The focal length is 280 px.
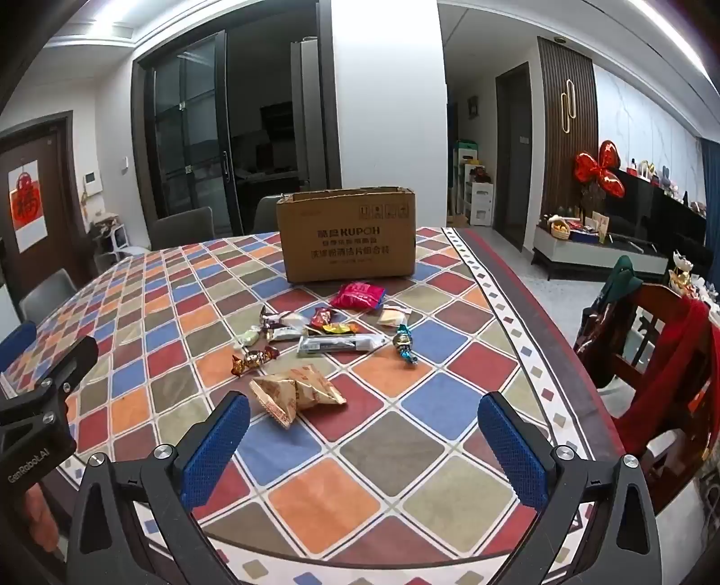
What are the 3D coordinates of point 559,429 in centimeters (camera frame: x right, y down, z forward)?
(19.1, 11.7, 20.3)

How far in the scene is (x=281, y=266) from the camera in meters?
0.576

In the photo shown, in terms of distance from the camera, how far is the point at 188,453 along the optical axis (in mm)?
63

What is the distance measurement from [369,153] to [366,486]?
1494 millimetres

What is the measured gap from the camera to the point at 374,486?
0.616 feet

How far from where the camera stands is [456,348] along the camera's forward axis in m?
0.324

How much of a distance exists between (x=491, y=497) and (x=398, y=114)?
155.7 cm

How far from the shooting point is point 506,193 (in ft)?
9.563

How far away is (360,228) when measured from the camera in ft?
1.436

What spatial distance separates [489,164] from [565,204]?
149.0cm

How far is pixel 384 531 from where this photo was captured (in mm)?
154

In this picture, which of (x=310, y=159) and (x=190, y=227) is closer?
(x=190, y=227)

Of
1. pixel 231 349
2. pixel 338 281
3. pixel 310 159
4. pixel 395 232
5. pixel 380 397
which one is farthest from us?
pixel 310 159

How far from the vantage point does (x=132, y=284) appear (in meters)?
0.594

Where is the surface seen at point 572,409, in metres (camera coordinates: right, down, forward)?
(0.220, 0.106, 0.219)

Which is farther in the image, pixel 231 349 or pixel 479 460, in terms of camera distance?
pixel 231 349

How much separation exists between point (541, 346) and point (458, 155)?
4.033 m

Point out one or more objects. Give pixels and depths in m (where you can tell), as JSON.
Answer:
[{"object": "low white cabinet", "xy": [598, 256], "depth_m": 1.773}, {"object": "red foil bow", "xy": [601, 173]}]
